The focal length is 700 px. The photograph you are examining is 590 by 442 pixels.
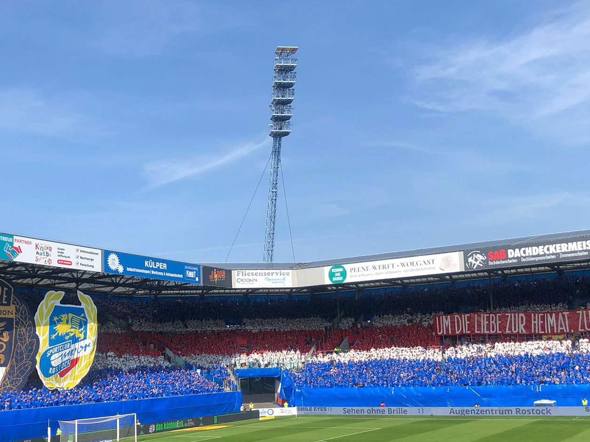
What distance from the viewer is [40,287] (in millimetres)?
45809

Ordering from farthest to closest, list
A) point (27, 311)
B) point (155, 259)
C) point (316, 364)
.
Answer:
point (316, 364), point (155, 259), point (27, 311)

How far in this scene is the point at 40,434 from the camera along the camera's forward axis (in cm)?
3236

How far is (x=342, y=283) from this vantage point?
179 feet

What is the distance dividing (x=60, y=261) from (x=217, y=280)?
15.1 meters

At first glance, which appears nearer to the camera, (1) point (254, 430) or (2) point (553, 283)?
(1) point (254, 430)

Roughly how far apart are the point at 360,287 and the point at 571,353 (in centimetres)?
1870

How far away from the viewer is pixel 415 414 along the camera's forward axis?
45.5 m

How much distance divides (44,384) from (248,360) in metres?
19.7

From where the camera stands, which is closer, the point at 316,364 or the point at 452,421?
the point at 452,421

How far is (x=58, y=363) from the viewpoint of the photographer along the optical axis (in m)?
37.6

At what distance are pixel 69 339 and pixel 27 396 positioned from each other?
208 inches

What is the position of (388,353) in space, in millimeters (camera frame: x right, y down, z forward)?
(6971, 9988, 53327)

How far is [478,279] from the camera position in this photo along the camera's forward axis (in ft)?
189

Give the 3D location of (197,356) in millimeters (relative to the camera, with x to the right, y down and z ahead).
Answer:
(-7498, 10479, 53183)

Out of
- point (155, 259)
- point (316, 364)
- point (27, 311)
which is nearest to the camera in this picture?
point (27, 311)

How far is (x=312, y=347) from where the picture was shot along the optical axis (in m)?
56.8

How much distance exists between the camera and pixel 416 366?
4999 cm

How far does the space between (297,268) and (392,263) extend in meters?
8.78

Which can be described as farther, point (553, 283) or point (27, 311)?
point (553, 283)

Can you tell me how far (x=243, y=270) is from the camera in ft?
172

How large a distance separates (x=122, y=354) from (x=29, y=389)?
1099cm

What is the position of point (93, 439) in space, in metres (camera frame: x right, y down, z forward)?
(-9.84, 10.72, 33.18)
